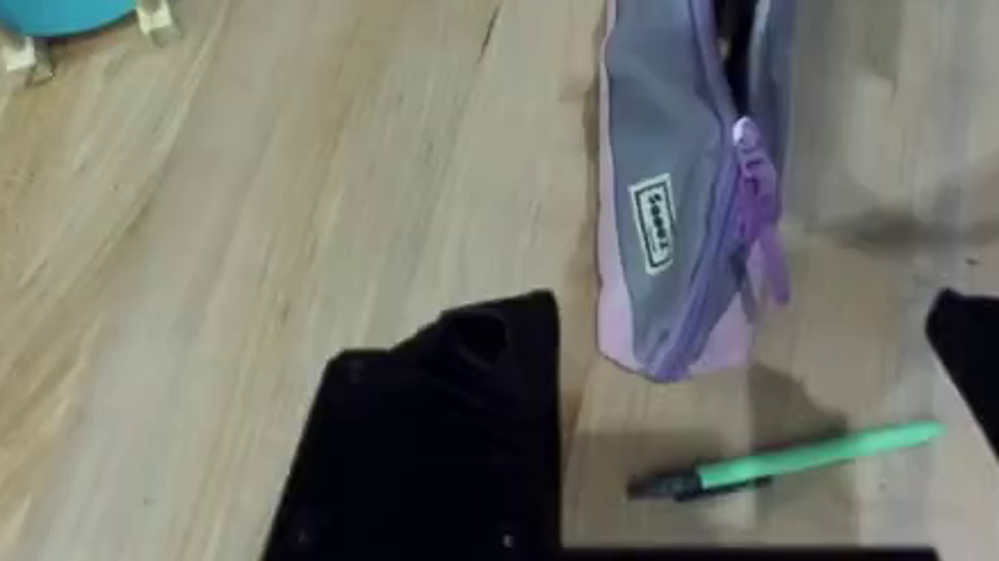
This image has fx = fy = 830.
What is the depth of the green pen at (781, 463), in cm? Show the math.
Actual size ~ 14.3 cm
Edges: (631, 495), (941, 431)
Size in pixels = sqrt((941 - 631)**2 + (495 - 431)**2) = 317 px
Depth = focal length * actual size / size in pixels = 830 * 14.3 / 317 = 37.4 cm
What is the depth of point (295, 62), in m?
0.433
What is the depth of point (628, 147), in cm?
35.7
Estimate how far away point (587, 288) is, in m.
0.398
